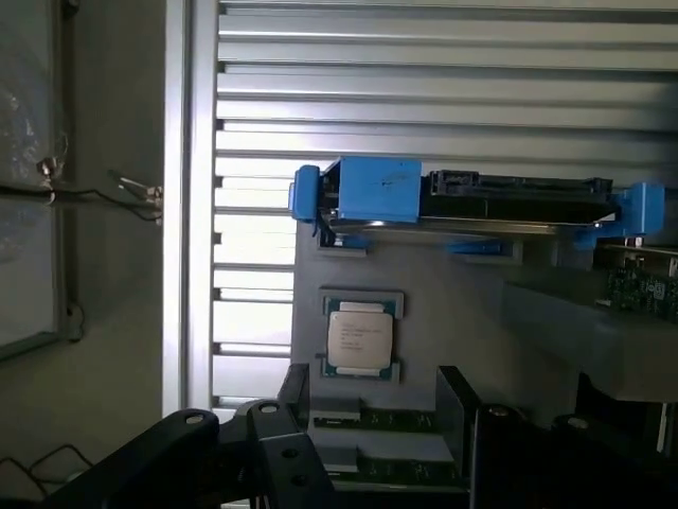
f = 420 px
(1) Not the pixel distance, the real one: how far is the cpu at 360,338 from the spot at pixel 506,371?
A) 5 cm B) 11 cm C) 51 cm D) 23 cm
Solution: B
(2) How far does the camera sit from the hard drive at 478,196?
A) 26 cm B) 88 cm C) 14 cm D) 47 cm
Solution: C
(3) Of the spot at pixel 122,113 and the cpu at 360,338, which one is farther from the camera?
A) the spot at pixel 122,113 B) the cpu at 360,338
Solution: A
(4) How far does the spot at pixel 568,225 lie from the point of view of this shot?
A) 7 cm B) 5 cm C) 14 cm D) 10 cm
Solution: C
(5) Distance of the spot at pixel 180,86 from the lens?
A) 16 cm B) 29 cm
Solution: B
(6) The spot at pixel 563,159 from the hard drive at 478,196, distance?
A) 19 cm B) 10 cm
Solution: A
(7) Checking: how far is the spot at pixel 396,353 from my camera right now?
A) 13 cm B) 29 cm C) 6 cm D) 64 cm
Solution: B
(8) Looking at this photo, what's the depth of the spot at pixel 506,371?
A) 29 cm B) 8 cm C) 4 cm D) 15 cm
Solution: A
